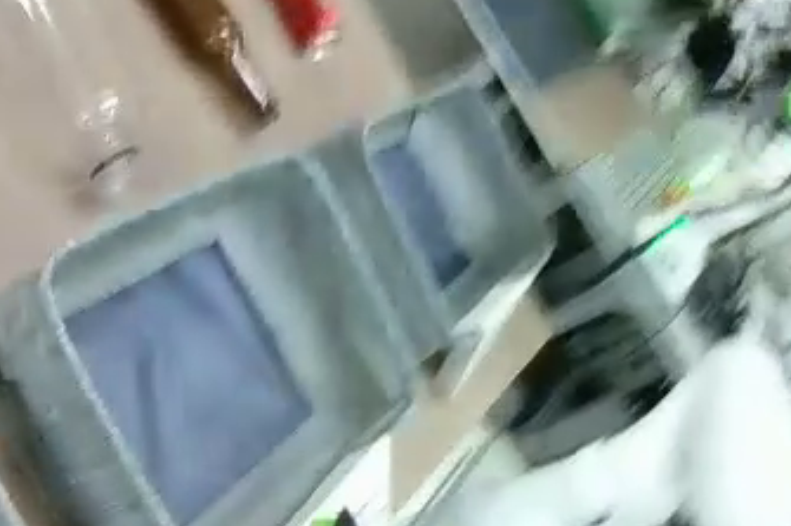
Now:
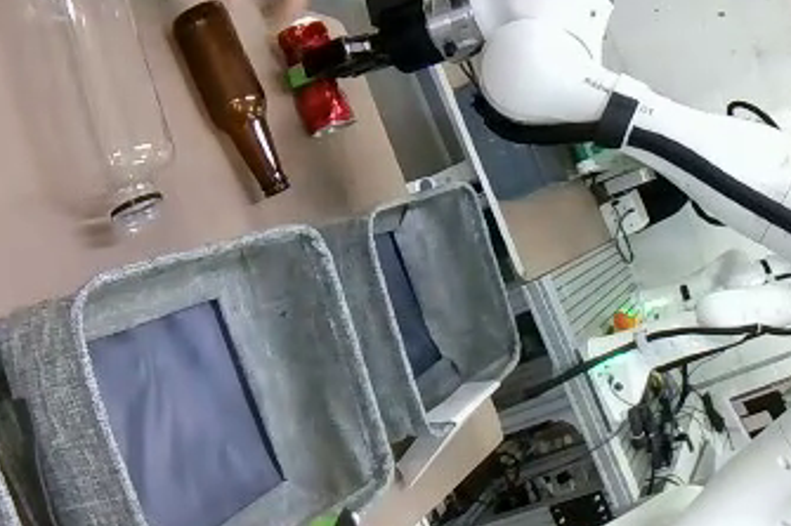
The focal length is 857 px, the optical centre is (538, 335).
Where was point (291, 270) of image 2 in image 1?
[287, 199]
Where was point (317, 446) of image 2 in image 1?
[343, 373]
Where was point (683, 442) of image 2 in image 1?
[745, 317]
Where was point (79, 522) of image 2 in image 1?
[86, 494]
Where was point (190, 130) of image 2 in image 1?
[166, 76]
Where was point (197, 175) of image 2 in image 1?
[179, 119]
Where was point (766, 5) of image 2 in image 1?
out of view
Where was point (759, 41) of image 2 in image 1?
out of view
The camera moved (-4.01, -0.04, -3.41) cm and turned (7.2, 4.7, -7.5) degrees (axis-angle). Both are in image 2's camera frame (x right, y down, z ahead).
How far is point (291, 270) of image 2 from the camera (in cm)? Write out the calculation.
Match in image 1: (287, 199)
Lens distortion: too large to triangulate
Depth by eye ~ 66.0 cm
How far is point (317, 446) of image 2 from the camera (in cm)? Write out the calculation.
Match in image 1: (343, 373)
Lens distortion: small
Without the rotation = (343, 373) rotated by (-7.2, -4.7, 7.5) degrees = (254, 452)
Disparity in x = 254 - 317 = -63 px
Pixels from centre = 254 - 538 = -284 px
Depth = (focal length * move right - pixels from centre * move ahead) / disparity = (857 * (-4.01) - (-284) * (-3.41)) / (-63) = (-3436.57 - 968.44) / (-63) = -4405.01 / (-63) = 69.9 cm
